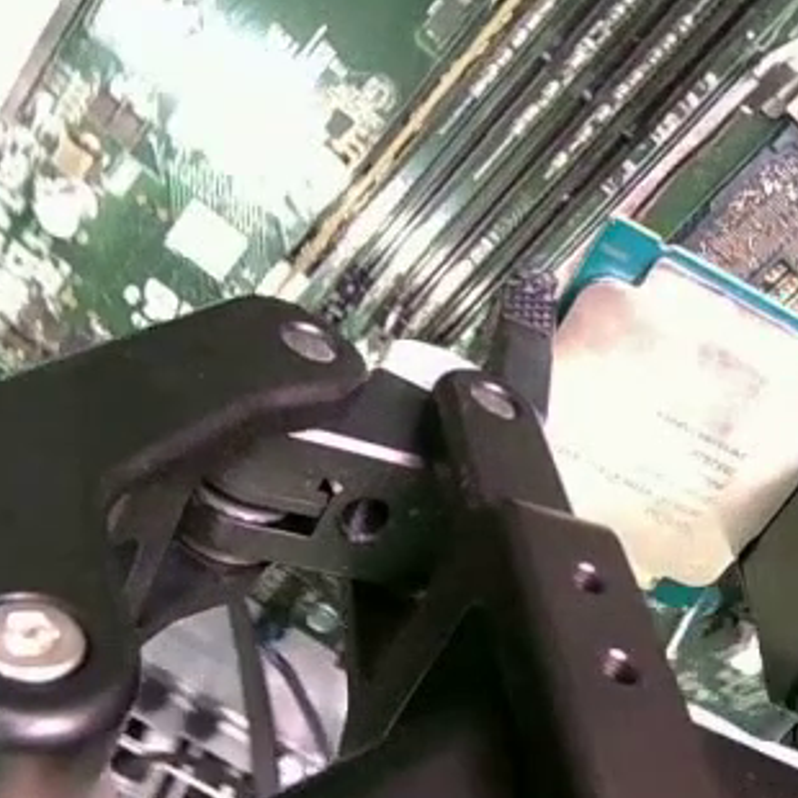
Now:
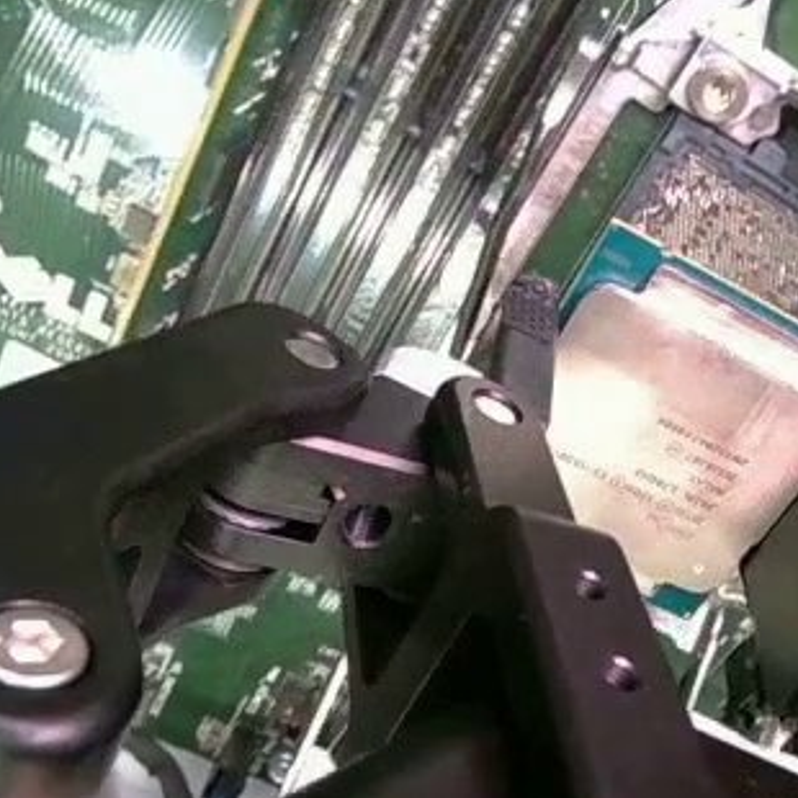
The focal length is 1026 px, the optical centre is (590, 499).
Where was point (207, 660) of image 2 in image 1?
hidden
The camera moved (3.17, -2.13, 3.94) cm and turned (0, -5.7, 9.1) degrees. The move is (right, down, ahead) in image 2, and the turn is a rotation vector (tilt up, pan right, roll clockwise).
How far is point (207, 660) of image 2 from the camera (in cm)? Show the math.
Match in image 1: hidden, so can't triangulate
Depth ~ 21.2 cm
